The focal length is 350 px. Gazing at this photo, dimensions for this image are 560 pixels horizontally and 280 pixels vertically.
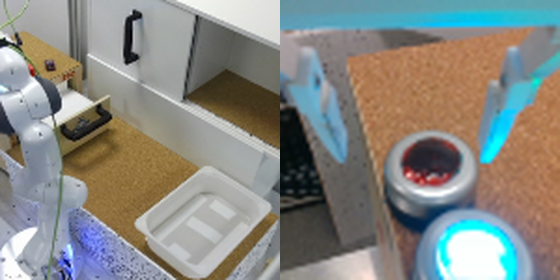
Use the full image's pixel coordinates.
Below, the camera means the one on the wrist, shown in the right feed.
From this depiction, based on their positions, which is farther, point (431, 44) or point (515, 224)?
point (431, 44)

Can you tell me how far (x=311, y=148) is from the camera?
114.8 cm

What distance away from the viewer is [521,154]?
29.5 cm

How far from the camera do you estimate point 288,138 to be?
1.545m

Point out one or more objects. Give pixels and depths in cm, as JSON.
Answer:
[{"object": "blue lamp", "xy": [478, 248], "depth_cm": 19.0}, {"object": "cork-topped box", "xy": [438, 84], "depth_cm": 36.2}, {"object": "red lamp", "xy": [428, 165], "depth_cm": 23.4}]

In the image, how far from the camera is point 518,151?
11.71 inches

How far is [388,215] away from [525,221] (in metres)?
0.098

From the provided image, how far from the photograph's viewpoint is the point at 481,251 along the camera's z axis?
189mm

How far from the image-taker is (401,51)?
40.6 cm

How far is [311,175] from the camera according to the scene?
5.587 ft

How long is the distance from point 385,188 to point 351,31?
813mm

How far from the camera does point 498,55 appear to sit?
1.307ft

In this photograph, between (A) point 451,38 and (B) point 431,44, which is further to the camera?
(A) point 451,38

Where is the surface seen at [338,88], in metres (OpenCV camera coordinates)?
(-0.256, -0.157, 1.056)

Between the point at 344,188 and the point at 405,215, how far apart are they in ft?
3.716

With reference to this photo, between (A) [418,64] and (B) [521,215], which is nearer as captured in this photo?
(B) [521,215]

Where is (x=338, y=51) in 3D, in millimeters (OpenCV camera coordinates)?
(-239, -249, 988)

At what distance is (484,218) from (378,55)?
10.02 inches
